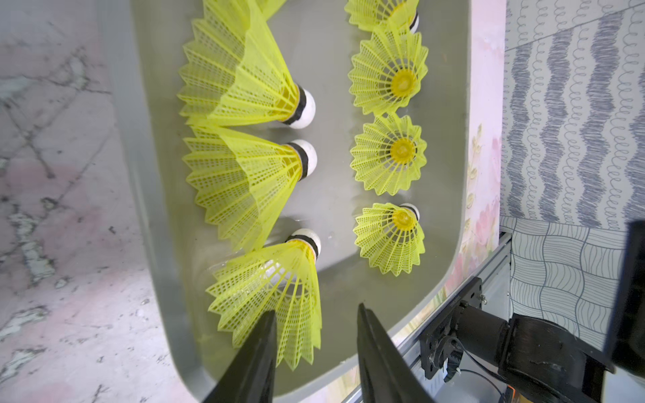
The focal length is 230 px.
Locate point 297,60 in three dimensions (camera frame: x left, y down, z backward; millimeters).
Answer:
(15, -95, -169)

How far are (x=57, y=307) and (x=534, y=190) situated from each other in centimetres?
72.5

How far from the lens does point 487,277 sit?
1.528 feet

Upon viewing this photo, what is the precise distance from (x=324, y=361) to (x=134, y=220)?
134 millimetres

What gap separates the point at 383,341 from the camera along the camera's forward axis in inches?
2.95

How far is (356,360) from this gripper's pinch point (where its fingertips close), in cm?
7.6

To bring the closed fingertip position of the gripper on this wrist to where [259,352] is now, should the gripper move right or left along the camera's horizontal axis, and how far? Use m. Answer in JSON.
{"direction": "left", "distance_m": 0.018}

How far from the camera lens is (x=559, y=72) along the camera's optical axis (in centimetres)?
43.7

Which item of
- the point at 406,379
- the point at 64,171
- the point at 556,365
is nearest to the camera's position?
the point at 406,379

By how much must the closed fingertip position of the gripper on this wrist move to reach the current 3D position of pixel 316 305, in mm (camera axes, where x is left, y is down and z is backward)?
(1, 9, -36)

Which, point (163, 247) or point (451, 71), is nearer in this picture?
point (163, 247)

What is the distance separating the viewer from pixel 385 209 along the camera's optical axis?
0.732 ft

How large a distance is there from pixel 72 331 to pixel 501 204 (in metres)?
0.727

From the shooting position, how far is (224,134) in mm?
104

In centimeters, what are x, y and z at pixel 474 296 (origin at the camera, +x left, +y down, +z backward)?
(-28.1, 16.8, -40.5)

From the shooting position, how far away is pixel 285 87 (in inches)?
5.03

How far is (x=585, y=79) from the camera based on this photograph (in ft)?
1.358

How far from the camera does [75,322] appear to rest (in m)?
0.113

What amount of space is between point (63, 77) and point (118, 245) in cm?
7.9

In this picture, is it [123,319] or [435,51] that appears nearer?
[123,319]

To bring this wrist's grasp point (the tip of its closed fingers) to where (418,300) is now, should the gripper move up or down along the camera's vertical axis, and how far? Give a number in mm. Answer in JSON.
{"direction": "down", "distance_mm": 32}

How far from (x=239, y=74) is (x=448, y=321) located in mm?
415

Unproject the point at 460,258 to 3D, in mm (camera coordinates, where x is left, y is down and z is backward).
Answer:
(-243, 99, -385)

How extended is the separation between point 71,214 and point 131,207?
23 mm

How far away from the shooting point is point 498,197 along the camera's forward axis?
477 millimetres

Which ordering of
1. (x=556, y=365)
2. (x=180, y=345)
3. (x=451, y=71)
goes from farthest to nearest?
1. (x=556, y=365)
2. (x=451, y=71)
3. (x=180, y=345)
